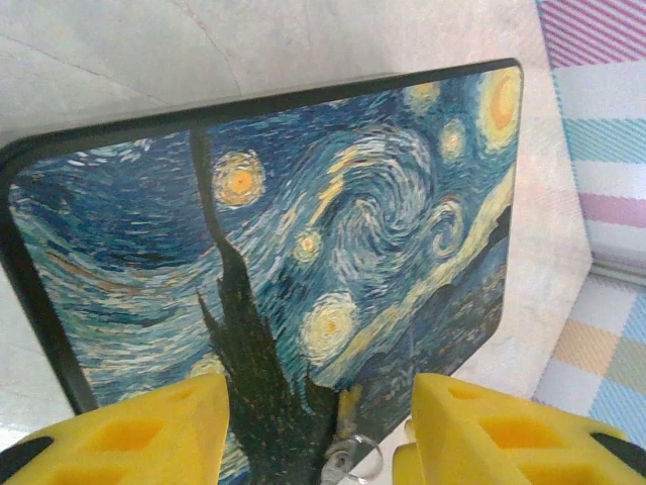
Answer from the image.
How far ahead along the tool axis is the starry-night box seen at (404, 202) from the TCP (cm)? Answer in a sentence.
Counting only the direction the gripper points, the starry-night box seen at (404, 202) is ahead of the jaw tips by 9.7 centimetres.
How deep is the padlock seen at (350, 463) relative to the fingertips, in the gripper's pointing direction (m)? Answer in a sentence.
Measured along the approach axis, the fingertips are short of the padlock seen at (350, 463) by 0.059 metres.
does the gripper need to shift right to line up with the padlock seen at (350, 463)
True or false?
true
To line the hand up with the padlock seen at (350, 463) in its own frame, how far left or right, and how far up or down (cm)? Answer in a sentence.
The alignment correction needed for the padlock seen at (350, 463) in the tool frame is 1.6 centimetres to the right and 11.0 centimetres down.
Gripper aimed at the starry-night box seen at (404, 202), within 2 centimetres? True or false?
false
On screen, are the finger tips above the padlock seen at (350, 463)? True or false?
True.
